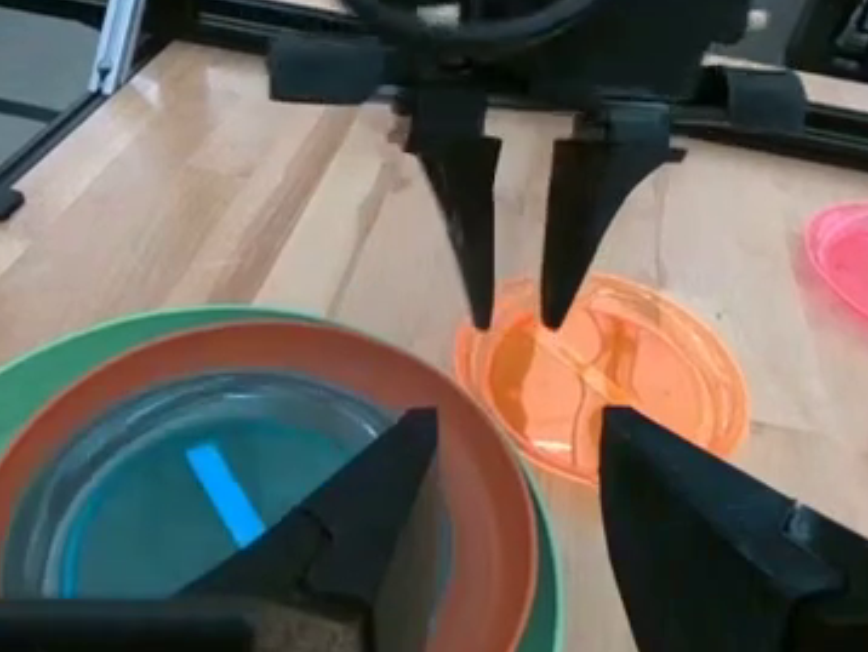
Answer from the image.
How far from the tips of my gripper is the orange plate near (330, 355)? 0.244 m.
